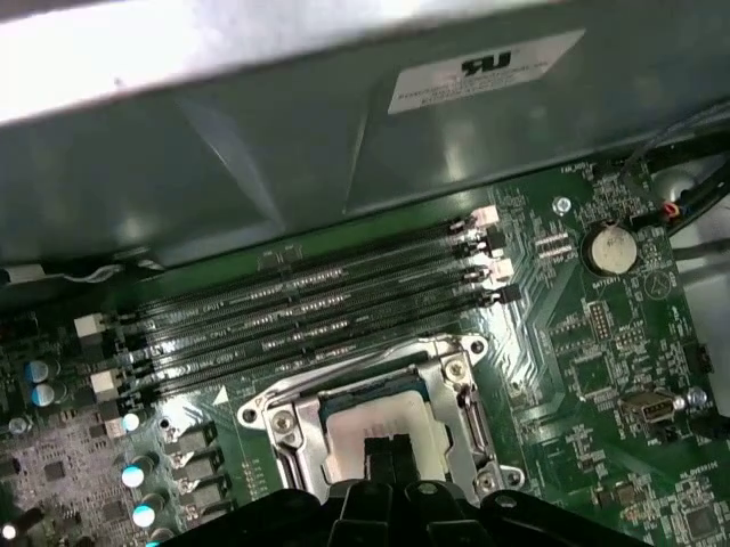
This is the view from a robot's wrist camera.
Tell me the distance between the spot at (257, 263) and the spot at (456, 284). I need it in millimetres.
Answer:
79mm
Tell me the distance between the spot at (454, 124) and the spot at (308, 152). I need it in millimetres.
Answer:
33mm
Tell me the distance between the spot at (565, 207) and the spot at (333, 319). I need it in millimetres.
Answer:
107mm
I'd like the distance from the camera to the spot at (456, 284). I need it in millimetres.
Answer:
181mm
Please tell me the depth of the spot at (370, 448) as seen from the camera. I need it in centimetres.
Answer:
15.2cm
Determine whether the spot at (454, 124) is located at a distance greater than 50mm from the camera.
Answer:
Yes
